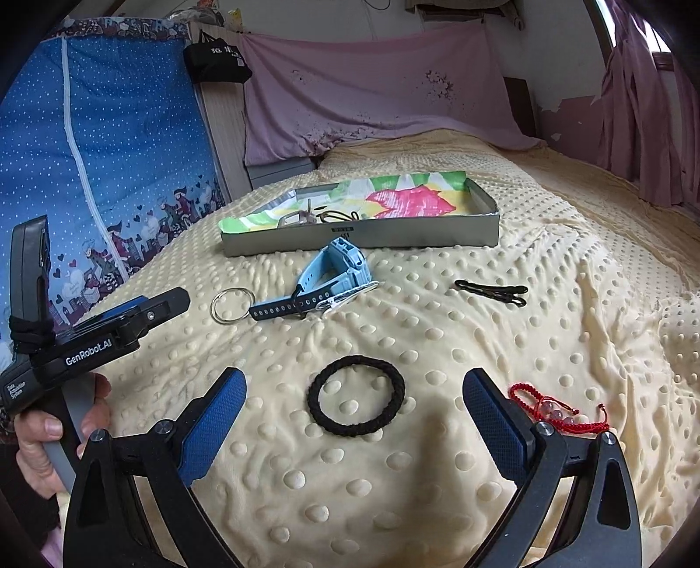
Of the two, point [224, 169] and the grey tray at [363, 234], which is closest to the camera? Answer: The grey tray at [363, 234].
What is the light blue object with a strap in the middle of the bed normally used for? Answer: It is worn on the wrist to tell the time.
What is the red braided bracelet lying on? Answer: The cream bedspread
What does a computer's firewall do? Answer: Filters network traffic
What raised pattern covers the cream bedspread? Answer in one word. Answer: Dots
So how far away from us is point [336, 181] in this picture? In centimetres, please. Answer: 62.1 cm.
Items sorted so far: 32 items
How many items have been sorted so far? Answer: So far, 32 items have been sorted.
